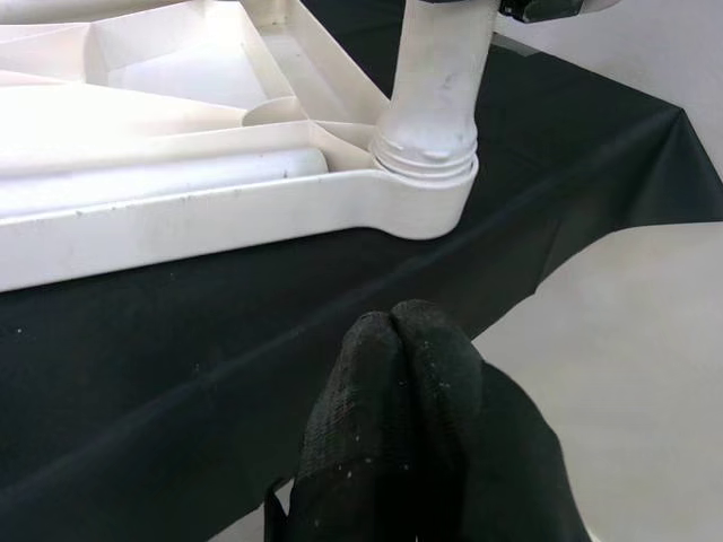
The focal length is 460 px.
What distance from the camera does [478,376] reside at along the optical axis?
0.223 ft

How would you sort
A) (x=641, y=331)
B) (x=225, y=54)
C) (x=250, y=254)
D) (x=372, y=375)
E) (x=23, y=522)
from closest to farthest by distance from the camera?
(x=372, y=375), (x=23, y=522), (x=250, y=254), (x=225, y=54), (x=641, y=331)

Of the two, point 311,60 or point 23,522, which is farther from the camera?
point 311,60

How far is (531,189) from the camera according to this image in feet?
1.045

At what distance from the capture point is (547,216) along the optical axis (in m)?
0.331

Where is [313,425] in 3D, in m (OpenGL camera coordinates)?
(-0.008, -0.023, -0.070)

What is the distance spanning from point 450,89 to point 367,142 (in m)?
0.071

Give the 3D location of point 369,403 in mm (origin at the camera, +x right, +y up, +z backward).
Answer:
(0, -19, -66)

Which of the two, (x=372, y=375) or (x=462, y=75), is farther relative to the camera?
(x=462, y=75)

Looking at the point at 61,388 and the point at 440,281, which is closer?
the point at 61,388

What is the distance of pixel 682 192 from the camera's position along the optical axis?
0.438 meters

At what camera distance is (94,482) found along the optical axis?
0.187 metres

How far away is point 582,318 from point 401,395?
23.91 inches

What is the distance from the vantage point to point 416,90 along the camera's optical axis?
22.7cm

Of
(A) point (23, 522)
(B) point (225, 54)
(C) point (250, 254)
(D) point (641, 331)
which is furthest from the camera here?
(D) point (641, 331)

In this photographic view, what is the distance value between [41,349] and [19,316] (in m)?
0.023

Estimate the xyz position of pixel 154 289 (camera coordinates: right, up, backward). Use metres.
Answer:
(-0.107, -0.009, -0.232)

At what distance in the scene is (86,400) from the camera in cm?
19.6

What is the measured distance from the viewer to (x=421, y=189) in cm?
24.9

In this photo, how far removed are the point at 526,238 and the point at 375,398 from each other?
0.285 meters

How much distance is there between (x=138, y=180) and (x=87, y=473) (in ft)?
0.445

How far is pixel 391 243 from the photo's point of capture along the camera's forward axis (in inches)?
10.70

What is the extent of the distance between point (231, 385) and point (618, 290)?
0.499m
